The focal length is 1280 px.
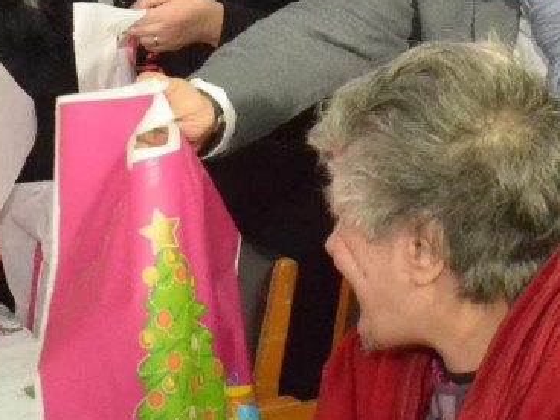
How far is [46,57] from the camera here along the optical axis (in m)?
2.68

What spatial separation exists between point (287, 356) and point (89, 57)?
755mm

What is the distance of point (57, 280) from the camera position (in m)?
1.33

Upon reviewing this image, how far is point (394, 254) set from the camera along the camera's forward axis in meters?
1.28

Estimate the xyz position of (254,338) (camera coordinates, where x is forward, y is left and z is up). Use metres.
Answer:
(2.27, 0.05, -0.23)

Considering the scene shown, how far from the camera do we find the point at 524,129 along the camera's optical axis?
48.9 inches

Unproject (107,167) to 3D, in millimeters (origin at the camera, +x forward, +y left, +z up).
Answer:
(1423, 193, 48)

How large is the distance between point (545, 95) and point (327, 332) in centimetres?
131

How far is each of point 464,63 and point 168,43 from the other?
0.98 m

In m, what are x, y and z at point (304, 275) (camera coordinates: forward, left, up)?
(2.45, -0.04, -0.12)

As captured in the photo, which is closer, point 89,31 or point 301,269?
point 89,31

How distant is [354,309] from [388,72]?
1131 millimetres

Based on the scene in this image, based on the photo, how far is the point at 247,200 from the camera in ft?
8.02

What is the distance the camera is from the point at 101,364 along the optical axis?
4.41 feet

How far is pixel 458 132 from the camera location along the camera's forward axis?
1234 mm

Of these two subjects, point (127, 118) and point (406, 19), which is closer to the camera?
point (127, 118)

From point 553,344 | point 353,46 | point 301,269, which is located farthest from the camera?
point 301,269

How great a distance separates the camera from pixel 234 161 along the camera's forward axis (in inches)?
95.5

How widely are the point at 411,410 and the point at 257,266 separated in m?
0.92

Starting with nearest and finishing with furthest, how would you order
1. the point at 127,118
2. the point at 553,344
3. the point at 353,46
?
the point at 553,344 < the point at 127,118 < the point at 353,46

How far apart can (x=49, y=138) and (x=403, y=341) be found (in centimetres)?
141

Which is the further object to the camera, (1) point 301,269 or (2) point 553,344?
(1) point 301,269

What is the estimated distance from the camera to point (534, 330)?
1.22 metres
